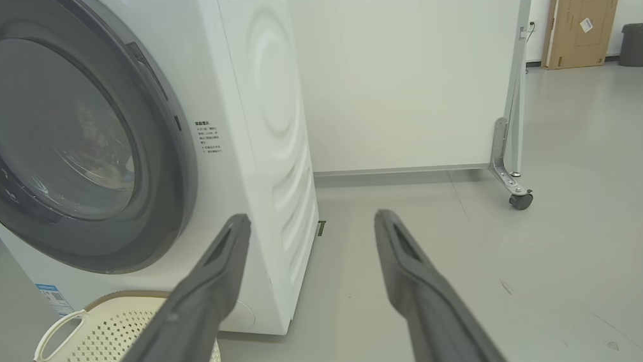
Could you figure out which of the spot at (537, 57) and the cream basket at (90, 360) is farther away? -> spot at (537, 57)
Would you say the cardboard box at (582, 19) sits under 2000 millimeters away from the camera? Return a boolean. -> false
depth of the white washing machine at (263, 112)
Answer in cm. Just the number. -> 52.3
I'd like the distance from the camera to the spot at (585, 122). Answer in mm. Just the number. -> 1459
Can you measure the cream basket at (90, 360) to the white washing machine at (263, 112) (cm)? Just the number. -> 56.9
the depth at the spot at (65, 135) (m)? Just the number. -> 0.537
